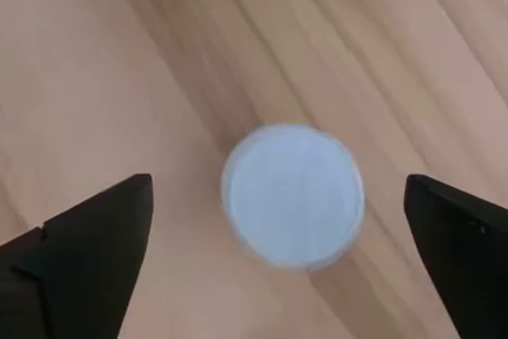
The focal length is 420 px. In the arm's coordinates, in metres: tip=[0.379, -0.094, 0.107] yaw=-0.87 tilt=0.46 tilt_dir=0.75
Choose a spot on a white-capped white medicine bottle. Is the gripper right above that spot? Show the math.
White-capped white medicine bottle: at (293, 194)
Spot straight below the gripper: (280, 184)
Gap right in the image ≈ 0.004 m
Gap up in the image ≈ -0.003 m
Image right, in the arm's axes = (cos(yaw), sin(yaw)) = (cos(-0.87), sin(-0.87)) = (0.645, -0.764)
Image up, in the arm's axes = (-sin(yaw), cos(yaw)) = (0.764, 0.645)
Move = gap right × image right + gap up × image up = 0.004 × (0.645, -0.764) + (-0.003) × (0.764, 0.645) = (0.000, -0.005) m
New position = tip + move = (0.379, -0.094) + (0.000, -0.005) = (0.379, -0.099) m
Distance to move = √(0.000² + (-0.005)²) = 0.005 m
Lined up (within 0.02 m)? 0.005 < 0.02, so yes
